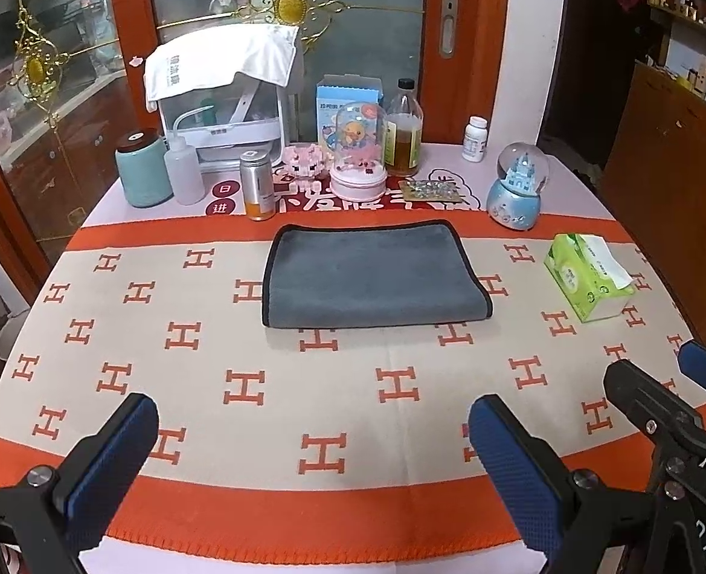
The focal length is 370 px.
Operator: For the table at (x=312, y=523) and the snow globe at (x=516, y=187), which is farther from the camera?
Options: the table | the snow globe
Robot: the snow globe
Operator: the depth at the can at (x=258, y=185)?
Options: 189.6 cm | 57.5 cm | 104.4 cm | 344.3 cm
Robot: 57.5 cm
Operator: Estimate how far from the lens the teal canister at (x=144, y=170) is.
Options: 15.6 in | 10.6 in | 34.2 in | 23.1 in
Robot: 23.1 in
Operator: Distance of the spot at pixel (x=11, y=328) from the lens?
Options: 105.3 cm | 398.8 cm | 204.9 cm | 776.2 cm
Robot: 105.3 cm
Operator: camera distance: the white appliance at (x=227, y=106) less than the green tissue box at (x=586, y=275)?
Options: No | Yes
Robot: No
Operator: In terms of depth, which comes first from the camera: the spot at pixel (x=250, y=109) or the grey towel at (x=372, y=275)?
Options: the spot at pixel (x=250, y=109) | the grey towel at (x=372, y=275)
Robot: the grey towel at (x=372, y=275)
